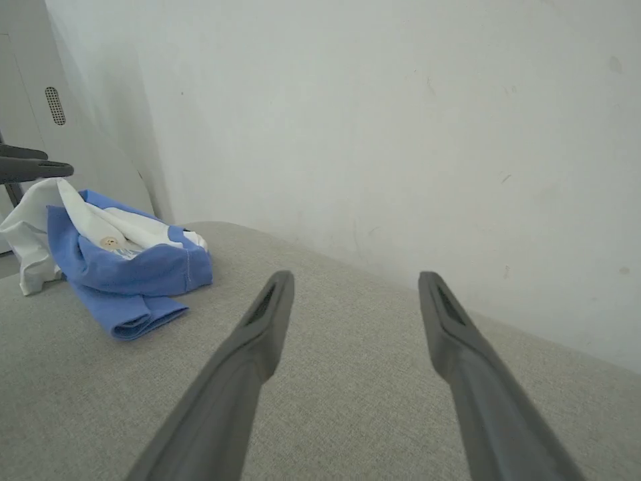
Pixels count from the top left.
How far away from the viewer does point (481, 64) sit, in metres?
0.368
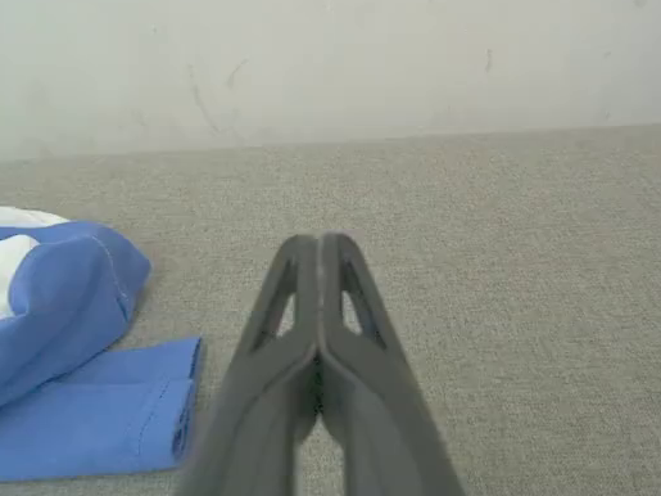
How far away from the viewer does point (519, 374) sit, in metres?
0.262
